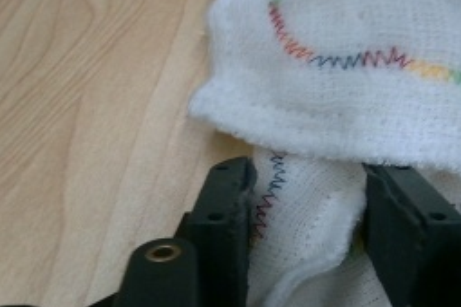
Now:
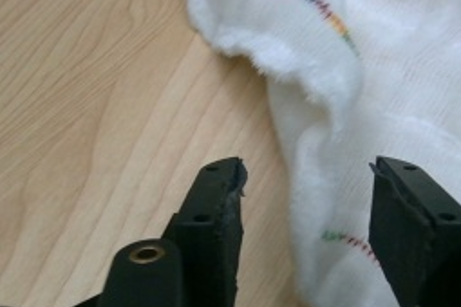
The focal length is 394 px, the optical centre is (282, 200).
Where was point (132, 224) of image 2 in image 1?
hidden
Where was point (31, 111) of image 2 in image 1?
out of view
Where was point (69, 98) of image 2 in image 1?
[20, 125]
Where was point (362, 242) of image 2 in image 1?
hidden
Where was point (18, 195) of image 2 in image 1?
out of view
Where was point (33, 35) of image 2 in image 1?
out of view
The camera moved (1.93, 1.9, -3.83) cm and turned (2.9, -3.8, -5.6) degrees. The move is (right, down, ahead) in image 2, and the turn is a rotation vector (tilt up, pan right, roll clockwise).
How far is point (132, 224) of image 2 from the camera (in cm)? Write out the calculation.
Same point in image 1: hidden, so can't triangulate
Estimated depth ≈ 14.3 cm
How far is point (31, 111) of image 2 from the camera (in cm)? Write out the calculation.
Same point in image 1: out of view, so can't triangulate
Estimated depth ≈ 16.5 cm
